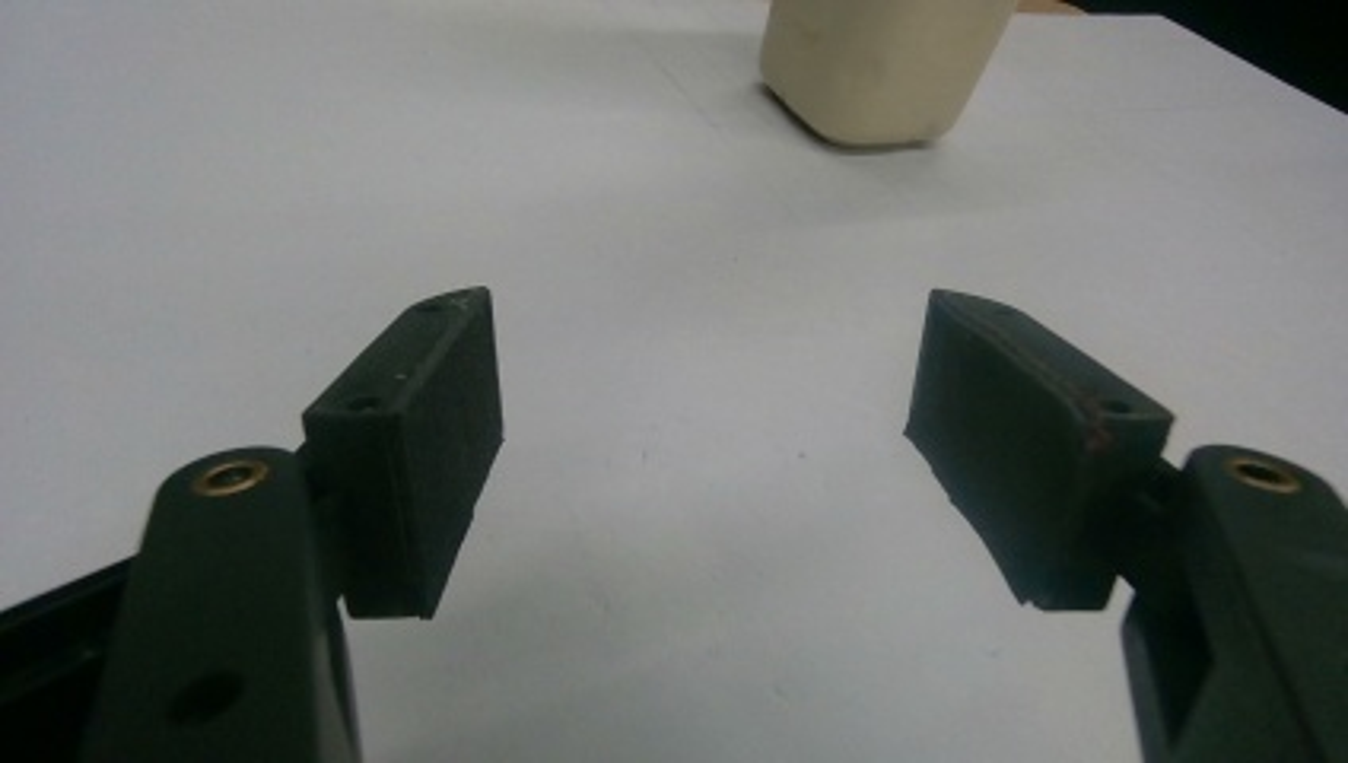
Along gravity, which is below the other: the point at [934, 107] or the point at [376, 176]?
the point at [376, 176]
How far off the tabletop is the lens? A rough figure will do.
13 cm
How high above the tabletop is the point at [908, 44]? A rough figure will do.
5 cm
